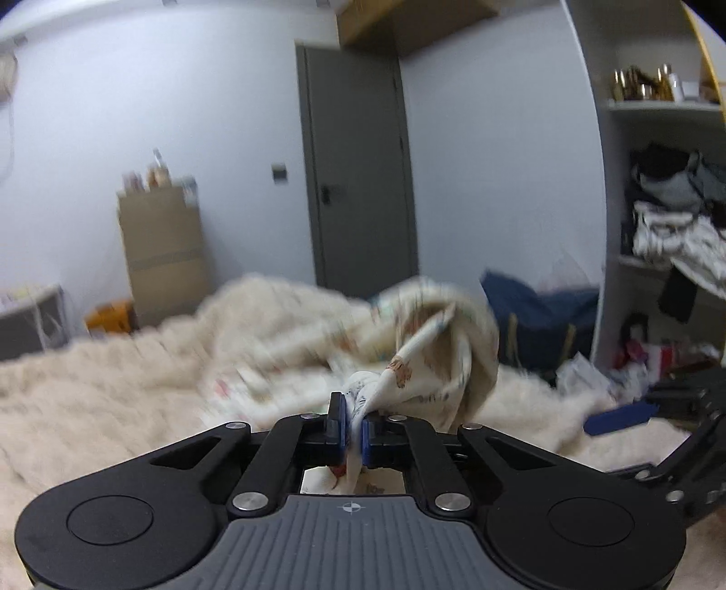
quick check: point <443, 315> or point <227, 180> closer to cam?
Point <443, 315> is nearer the lens.
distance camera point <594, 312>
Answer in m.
Around 1.07 m.
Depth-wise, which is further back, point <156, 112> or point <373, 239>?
Point <373, 239> is deeper.
